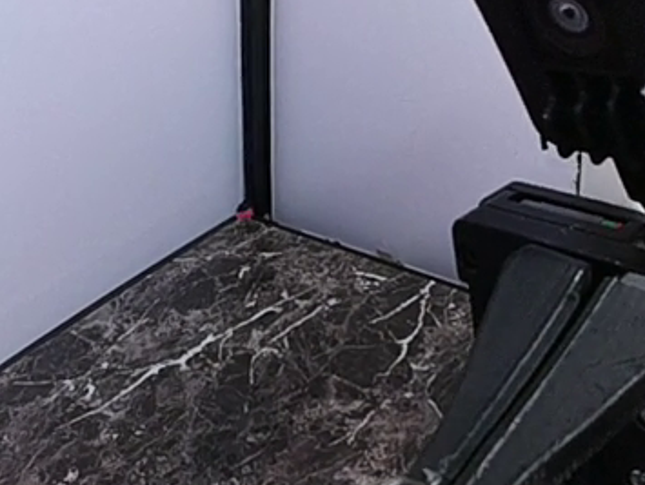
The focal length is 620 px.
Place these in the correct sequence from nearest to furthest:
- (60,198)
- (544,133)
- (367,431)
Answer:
(544,133) → (367,431) → (60,198)

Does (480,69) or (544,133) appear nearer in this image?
(544,133)

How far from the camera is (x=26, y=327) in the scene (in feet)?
2.112

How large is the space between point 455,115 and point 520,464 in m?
0.671

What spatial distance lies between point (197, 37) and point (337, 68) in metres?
0.186

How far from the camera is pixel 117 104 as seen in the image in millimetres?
681

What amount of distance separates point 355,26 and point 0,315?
21.26 inches

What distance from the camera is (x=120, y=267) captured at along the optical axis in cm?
75.3

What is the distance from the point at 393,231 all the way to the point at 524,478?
76.1 centimetres

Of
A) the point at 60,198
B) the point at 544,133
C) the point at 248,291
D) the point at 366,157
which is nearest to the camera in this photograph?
the point at 544,133

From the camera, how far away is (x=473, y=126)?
723 millimetres

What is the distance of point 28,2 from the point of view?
21.30 inches

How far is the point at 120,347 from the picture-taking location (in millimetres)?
627

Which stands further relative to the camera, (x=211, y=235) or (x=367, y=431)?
(x=211, y=235)

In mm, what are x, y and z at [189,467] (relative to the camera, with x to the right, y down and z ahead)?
(-113, 187, 492)

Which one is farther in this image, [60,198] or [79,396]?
[60,198]

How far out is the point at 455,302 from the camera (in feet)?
2.319

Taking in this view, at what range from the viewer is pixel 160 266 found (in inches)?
30.25

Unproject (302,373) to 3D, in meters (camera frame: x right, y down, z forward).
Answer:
(-0.020, 0.127, 0.599)

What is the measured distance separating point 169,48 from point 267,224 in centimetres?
28.0

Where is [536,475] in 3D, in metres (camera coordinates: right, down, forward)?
(0.037, 0.040, 0.097)

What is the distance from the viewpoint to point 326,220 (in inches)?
36.02

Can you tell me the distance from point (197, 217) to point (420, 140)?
319 millimetres
